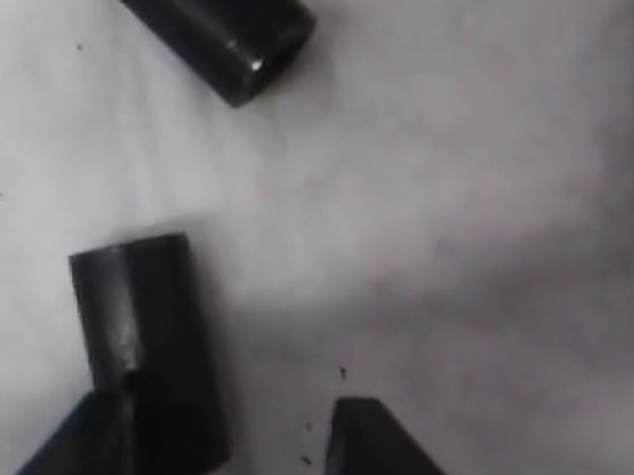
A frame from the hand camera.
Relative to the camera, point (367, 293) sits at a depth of 13.7 cm.
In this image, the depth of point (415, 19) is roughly 13.6 cm.
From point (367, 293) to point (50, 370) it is 5.0 cm.
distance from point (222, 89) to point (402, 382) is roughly 5.0 cm
